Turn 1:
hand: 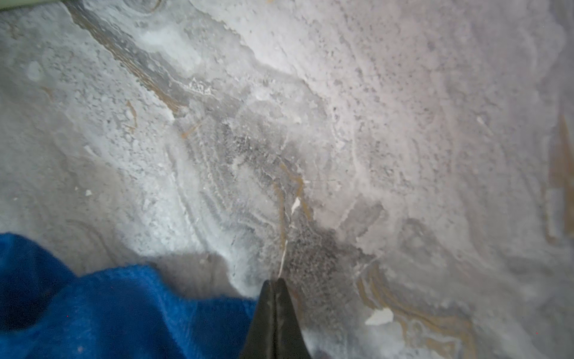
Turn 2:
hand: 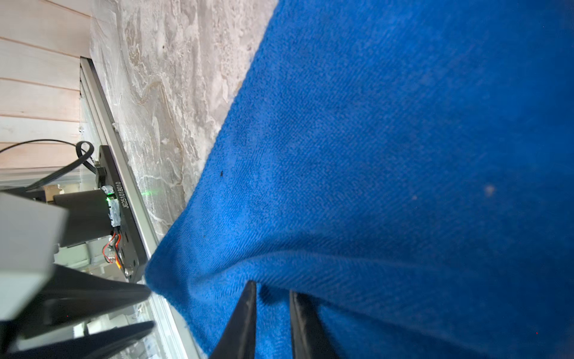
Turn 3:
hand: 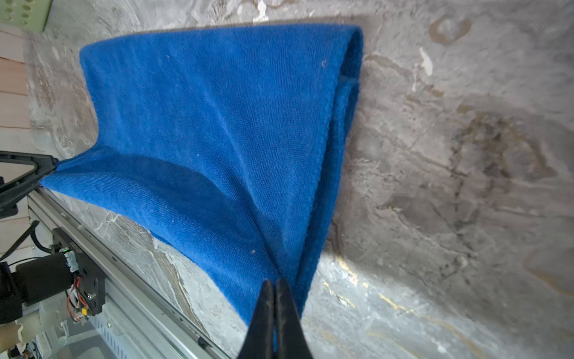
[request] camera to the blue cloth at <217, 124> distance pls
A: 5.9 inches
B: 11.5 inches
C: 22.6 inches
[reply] A
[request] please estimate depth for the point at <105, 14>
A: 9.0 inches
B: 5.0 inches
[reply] A
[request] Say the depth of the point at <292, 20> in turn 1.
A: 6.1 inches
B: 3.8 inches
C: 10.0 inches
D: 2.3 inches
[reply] B
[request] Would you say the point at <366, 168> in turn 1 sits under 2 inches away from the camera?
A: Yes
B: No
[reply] B
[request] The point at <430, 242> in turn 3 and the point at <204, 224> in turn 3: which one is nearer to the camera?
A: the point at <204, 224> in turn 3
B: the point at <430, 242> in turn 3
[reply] B
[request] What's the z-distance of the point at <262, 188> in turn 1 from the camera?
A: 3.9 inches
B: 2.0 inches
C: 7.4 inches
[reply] A
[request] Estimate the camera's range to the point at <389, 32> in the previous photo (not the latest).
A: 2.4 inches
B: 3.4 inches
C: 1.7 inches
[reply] A
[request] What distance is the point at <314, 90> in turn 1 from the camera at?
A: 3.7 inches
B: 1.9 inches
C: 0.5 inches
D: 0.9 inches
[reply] A
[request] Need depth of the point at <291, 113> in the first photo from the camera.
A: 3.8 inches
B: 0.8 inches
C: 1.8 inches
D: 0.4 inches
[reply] A
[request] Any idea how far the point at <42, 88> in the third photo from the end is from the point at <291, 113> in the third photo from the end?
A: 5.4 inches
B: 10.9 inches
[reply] A
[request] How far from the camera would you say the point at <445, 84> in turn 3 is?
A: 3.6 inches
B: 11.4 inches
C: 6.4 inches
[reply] A
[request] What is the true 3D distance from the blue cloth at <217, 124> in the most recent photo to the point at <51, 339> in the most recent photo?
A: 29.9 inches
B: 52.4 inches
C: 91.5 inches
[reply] A
